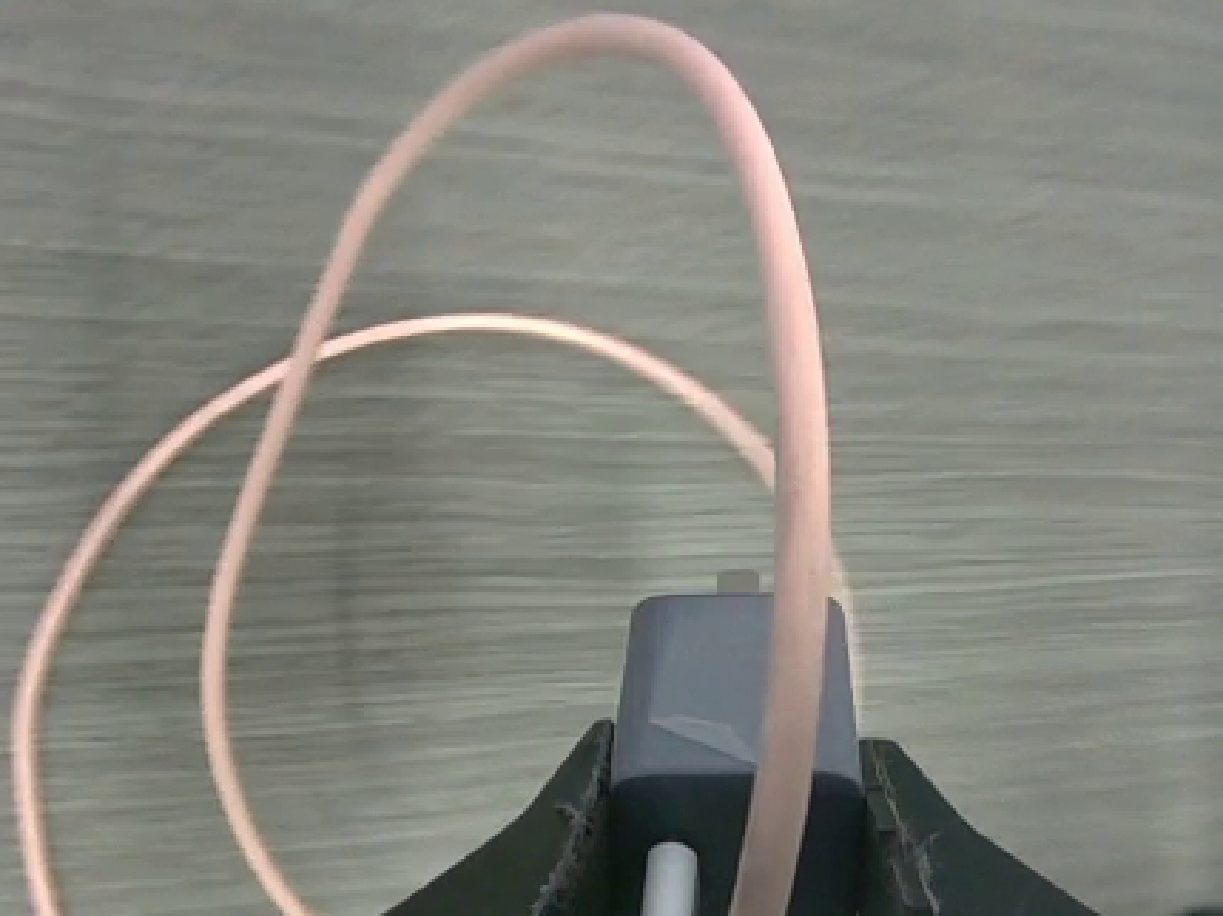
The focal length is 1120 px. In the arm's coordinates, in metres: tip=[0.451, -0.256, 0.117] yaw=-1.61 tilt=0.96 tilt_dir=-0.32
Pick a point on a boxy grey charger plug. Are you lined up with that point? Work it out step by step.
Boxy grey charger plug: pixel (738, 738)
Where the gripper would land if lowered straight down: (751, 763)
Error right in the picture ≈ -0.010 m
Error up in the picture ≈ 0.005 m
Picture right, in the arm's axes = (cos(yaw), sin(yaw)) = (cos(-1.61), sin(-1.61)) = (-0.039, -0.999)
Picture up, in the arm's axes = (-sin(yaw), cos(yaw)) = (0.999, -0.039)
Move = error right * picture right + error up * picture up = -0.010 * (-0.039, -0.999) + 0.005 * (0.999, -0.039) = (0.005, 0.010) m
Target = tip + move = (0.451, -0.256) + (0.005, 0.010) = (0.456, -0.246) m
Length of the move = sqrt(0.005^2 + 0.010^2) = 0.011 m
Lined up (within 0.02 m)? 0.011 < 0.02, so yes
